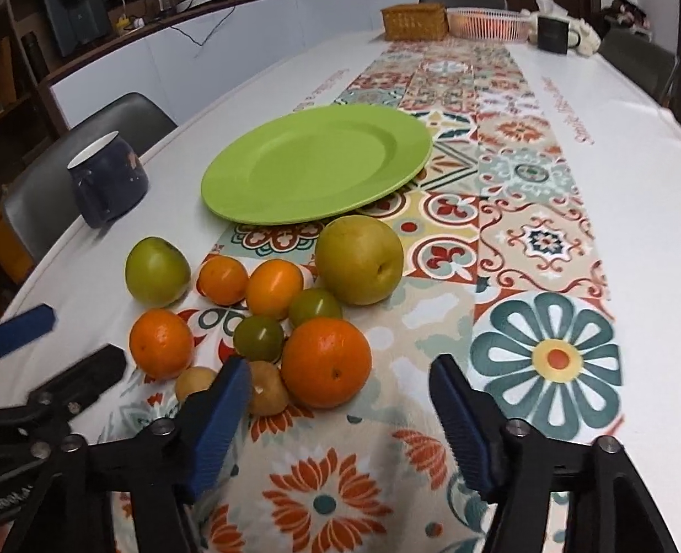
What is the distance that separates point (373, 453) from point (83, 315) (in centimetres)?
26.3

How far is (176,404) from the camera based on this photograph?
170mm

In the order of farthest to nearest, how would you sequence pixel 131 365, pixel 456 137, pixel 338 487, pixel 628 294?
pixel 456 137, pixel 131 365, pixel 628 294, pixel 338 487

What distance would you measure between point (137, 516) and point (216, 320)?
0.169m

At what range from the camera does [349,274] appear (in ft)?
0.549

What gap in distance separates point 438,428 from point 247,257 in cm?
17.3

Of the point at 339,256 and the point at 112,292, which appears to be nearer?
the point at 339,256

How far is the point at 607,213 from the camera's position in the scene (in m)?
0.208

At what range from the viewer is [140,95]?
49.9 cm

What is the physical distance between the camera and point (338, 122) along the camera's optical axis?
13.72 inches

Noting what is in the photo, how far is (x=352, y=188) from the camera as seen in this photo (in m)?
0.261

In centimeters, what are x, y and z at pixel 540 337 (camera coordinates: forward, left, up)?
(15.9, -10.8, -3.3)

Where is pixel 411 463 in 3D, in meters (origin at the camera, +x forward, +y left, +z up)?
(0.132, -0.031, -0.083)

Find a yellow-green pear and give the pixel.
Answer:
[360,259]

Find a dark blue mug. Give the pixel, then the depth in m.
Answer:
(107, 180), 0.299 m

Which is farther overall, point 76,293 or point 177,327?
point 76,293

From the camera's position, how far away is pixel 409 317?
0.185 m

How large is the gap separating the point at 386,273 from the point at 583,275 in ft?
0.432

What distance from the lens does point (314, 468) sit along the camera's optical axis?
0.453 ft
